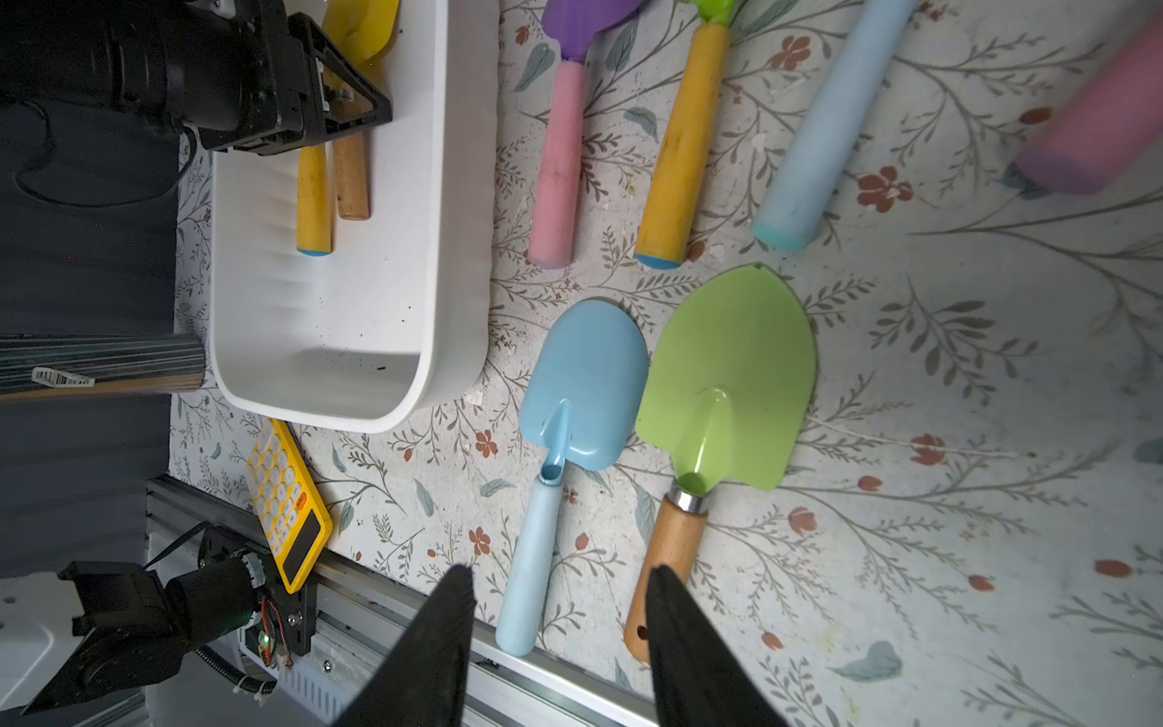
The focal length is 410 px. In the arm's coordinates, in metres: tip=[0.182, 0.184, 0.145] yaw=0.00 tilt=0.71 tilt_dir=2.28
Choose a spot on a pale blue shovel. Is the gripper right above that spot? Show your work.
Pale blue shovel: pixel (579, 407)
Spot straight below the gripper: (685, 481)
Error right in the picture ≈ -0.057 m
Error up in the picture ≈ 0.032 m
Picture right, in the arm's axes = (cos(yaw), sin(yaw)) = (cos(0.00), sin(0.00)) = (1.000, 0.000)
Picture up, in the arm's axes = (-sin(yaw), cos(yaw)) = (0.000, 1.000)
Move = error right · picture right + error up · picture up = -0.057 · (1.000, 0.000) + 0.032 · (0.000, 1.000) = (-0.057, 0.032) m
New position = tip + move = (0.182, 0.184) + (-0.057, 0.032) = (0.125, 0.216) m
Distance to move = √((-0.057)² + 0.032²) = 0.065 m
Lined up (within 0.02 m)? 0.065 ≥ 0.02, so no
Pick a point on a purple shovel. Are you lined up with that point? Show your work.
Purple shovel: pixel (559, 188)
Spot straight below the gripper: (685, 481)
Error right in the picture ≈ -0.065 m
Error up in the picture ≈ 0.145 m
Picture right, in the arm's axes = (cos(yaw), sin(yaw)) = (cos(0.00), sin(0.00)) = (1.000, 0.000)
Picture up, in the arm's axes = (-sin(yaw), cos(yaw)) = (0.000, 1.000)
Move = error right · picture right + error up · picture up = -0.065 · (1.000, 0.000) + 0.145 · (0.000, 1.000) = (-0.065, 0.145) m
New position = tip + move = (0.182, 0.184) + (-0.065, 0.145) = (0.117, 0.329) m
Distance to move = √((-0.065)² + 0.145²) = 0.159 m
Lined up (within 0.02 m)? 0.159 ≥ 0.02, so no
